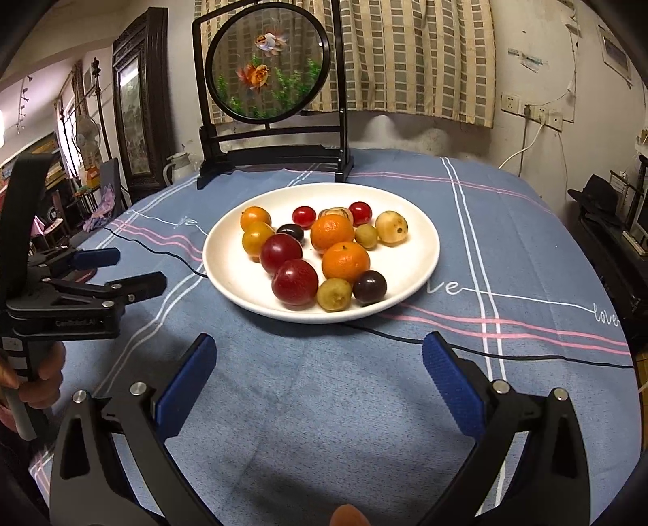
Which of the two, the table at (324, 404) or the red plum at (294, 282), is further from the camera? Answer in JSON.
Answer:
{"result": "red plum"}
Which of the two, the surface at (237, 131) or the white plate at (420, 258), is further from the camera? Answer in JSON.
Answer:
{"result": "surface at (237, 131)"}
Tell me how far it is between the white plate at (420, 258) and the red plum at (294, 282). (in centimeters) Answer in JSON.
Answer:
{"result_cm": 12.9}
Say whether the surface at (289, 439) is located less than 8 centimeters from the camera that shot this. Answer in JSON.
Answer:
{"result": false}
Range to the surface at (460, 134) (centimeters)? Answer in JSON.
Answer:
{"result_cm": 84.6}
